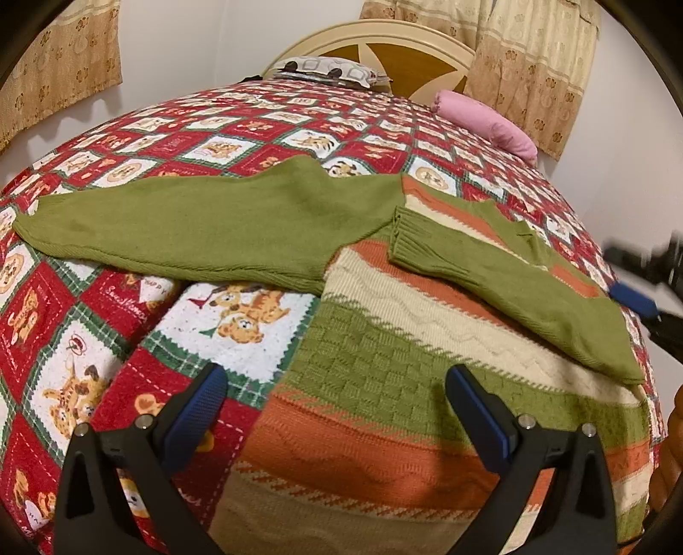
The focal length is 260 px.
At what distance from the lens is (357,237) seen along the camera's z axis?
17.5cm

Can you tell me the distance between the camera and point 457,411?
0.297ft

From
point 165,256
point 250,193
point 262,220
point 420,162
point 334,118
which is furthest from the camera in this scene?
point 334,118

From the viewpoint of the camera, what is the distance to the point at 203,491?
0.070m

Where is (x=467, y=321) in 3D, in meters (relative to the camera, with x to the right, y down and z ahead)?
(0.083, 0.019, 0.146)

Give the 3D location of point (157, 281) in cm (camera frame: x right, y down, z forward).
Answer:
(-11.0, -0.6, 13.7)

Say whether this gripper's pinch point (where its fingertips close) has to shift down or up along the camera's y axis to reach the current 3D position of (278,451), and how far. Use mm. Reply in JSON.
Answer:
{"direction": "down", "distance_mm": 24}

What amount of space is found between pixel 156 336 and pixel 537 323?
239 millimetres

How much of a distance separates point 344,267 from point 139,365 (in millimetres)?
119

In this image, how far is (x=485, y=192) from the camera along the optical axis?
0.347 meters

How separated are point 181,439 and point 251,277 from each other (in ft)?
0.313

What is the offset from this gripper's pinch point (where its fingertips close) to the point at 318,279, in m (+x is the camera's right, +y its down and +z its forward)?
(-0.008, -0.041, 0.015)

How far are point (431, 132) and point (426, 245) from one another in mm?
581

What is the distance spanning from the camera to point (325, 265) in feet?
0.492

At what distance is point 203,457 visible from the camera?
8.0cm

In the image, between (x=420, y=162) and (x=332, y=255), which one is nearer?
(x=332, y=255)

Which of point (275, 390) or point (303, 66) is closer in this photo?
point (275, 390)

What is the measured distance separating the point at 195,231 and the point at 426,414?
17.9 cm

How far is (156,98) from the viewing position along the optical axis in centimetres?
102.1

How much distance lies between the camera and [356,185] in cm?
23.7

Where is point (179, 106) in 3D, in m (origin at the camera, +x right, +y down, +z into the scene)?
(-0.407, -0.489, 0.475)

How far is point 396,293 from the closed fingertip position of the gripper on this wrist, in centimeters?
5.1

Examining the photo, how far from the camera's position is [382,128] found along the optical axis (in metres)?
0.476

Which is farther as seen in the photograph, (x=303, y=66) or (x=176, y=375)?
(x=303, y=66)

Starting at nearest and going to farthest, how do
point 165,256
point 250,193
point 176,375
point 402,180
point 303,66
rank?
1. point 176,375
2. point 165,256
3. point 250,193
4. point 402,180
5. point 303,66

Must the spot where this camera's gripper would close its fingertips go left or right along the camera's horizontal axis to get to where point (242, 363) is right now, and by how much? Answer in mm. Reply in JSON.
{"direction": "left", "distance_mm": 42}

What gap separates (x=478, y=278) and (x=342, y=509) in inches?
6.40
